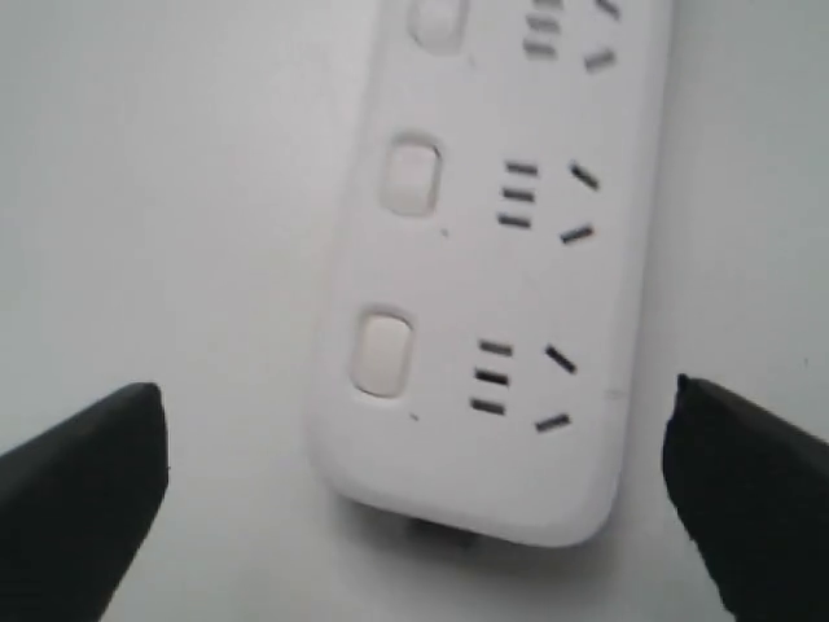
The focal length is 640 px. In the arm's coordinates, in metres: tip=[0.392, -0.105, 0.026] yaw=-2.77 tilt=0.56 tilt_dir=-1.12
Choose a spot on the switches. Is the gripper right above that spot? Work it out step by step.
Switches: pixel (381, 353)
Going straight down, the gripper lands at: (424, 445)
Gap right in the picture ≈ -0.009 m
Gap up in the picture ≈ 0.021 m
Picture right, in the arm's axes = (cos(yaw), sin(yaw)) = (cos(-2.77), sin(-2.77)) = (-0.932, -0.363)
Picture up, in the arm's axes = (-sin(yaw), cos(yaw)) = (0.363, -0.932)
Move = gap right × picture right + gap up × picture up = -0.009 × (-0.932, -0.363) + 0.021 × (0.363, -0.932) = (0.016, -0.016) m
Goal = tip + move = (0.392, -0.105) + (0.016, -0.016) = (0.408, -0.121) m
Distance to move = √(0.016² + (-0.016)²) = 0.023 m
Lined up (within 0.02 m)? 0.023 ≥ 0.02, so no
